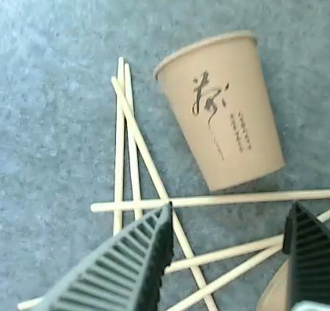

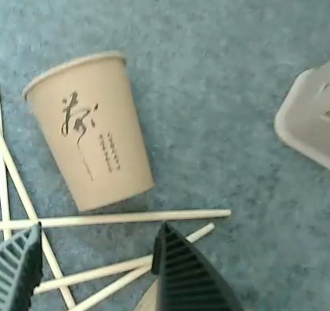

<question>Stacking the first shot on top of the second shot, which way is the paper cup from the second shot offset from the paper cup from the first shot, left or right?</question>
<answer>left</answer>
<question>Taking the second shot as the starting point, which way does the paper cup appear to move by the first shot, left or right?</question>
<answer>right</answer>
